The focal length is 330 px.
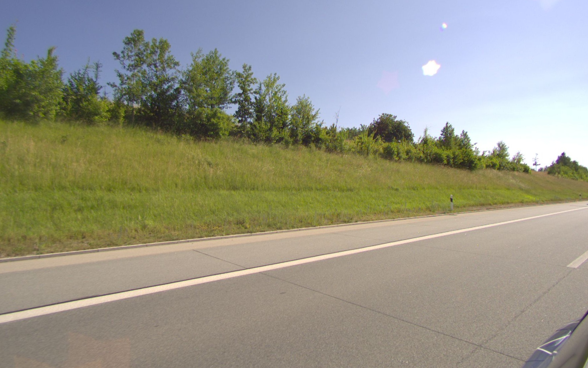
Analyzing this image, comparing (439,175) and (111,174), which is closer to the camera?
(111,174)

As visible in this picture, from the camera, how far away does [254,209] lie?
13.4 m

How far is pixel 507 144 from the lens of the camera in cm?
6417

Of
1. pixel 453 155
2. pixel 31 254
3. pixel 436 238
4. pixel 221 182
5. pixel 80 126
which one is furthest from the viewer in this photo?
pixel 453 155

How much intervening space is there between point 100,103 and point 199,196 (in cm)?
871

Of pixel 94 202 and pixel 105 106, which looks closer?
pixel 94 202

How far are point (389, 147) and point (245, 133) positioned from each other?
667 inches

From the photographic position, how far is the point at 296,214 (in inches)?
559

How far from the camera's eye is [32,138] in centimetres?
1320

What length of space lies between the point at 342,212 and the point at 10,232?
12.5m

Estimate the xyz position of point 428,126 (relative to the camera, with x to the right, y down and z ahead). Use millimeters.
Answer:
(16687, -6795, 41720)

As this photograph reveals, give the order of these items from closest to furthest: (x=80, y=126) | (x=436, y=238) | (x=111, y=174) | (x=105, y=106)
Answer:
(x=436, y=238), (x=111, y=174), (x=80, y=126), (x=105, y=106)

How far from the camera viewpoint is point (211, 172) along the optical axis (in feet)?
48.9

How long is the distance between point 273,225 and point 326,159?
1309 centimetres

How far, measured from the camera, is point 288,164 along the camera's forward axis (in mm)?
20647

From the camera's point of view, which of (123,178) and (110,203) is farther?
(123,178)

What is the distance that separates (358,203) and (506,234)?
7830 mm

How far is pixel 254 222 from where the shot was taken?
1237cm

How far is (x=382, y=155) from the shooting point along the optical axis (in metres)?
33.6

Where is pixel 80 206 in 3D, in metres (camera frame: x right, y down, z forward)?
(-6.59, 0.65, 9.96)

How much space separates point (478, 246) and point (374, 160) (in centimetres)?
2254

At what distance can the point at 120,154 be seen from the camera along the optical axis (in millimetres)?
14080

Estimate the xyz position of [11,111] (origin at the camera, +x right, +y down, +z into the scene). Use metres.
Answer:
(-13.21, -3.24, 15.01)
